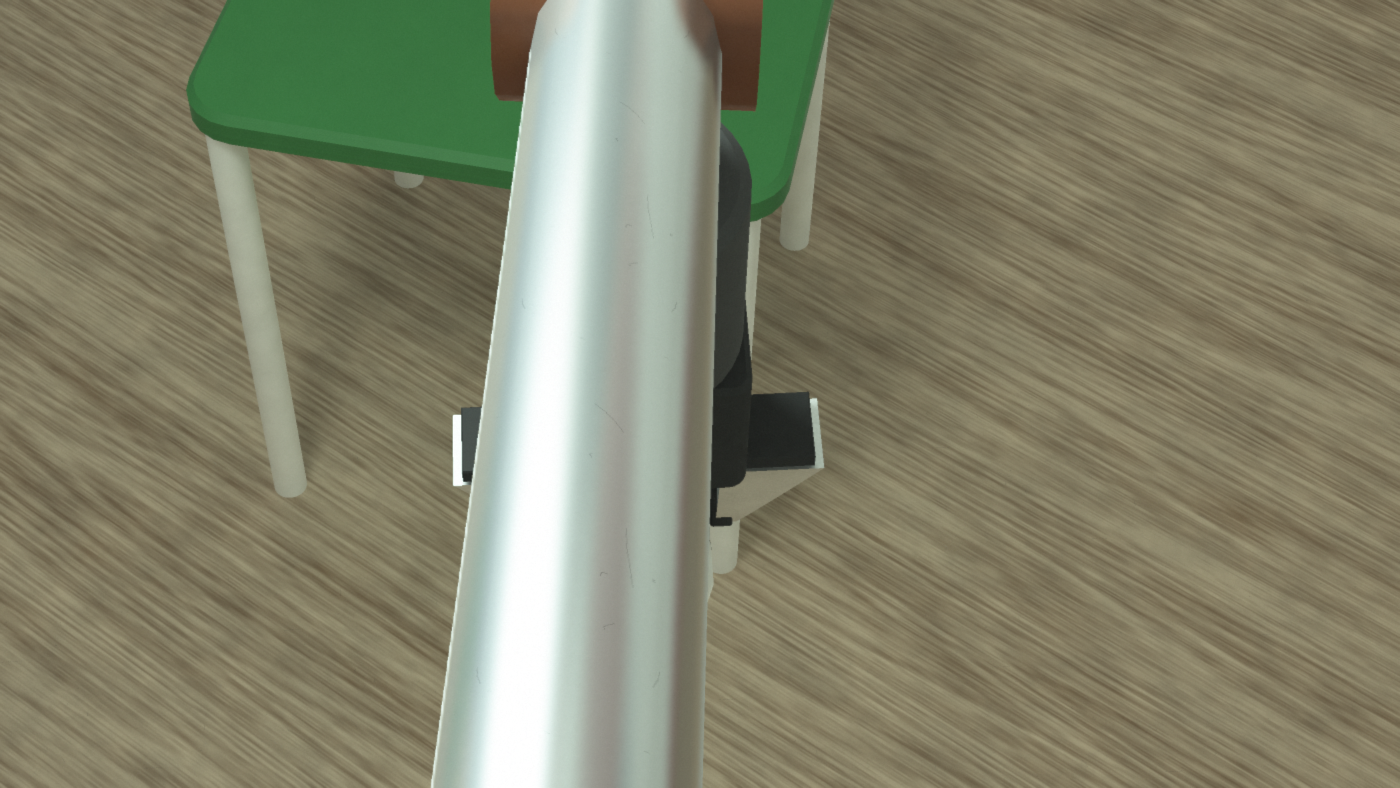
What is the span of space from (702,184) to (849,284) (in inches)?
67.60

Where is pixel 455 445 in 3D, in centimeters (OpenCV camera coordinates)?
(-7.2, 1.5, 66.5)

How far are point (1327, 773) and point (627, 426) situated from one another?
1572 millimetres

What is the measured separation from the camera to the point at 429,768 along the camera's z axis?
1803 mm

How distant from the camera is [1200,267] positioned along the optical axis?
7.102 feet

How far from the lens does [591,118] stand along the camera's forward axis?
427 mm

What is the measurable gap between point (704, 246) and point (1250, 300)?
70.88 inches

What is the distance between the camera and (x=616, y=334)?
38.3 cm

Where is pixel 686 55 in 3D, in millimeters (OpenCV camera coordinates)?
(-3, -67, 451)

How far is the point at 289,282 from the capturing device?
212.1cm

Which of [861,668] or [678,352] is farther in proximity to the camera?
[861,668]

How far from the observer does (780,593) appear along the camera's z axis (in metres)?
1.917

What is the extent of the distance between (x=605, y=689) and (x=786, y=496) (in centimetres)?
165.6

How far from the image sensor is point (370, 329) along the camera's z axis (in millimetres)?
2087

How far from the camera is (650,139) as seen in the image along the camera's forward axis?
1.393 ft

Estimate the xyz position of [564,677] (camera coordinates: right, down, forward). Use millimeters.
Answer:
(-20, 41, 328)

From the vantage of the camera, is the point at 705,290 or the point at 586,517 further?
the point at 705,290

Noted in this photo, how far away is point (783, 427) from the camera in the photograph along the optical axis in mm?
663

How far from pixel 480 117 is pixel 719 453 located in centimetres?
101.4

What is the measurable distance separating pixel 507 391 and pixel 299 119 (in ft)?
4.149

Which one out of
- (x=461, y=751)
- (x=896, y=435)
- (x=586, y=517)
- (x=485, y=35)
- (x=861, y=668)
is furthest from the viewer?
(x=896, y=435)

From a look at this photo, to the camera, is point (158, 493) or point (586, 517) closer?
point (586, 517)

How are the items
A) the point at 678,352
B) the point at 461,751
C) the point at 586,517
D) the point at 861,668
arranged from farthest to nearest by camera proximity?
1. the point at 861,668
2. the point at 678,352
3. the point at 586,517
4. the point at 461,751
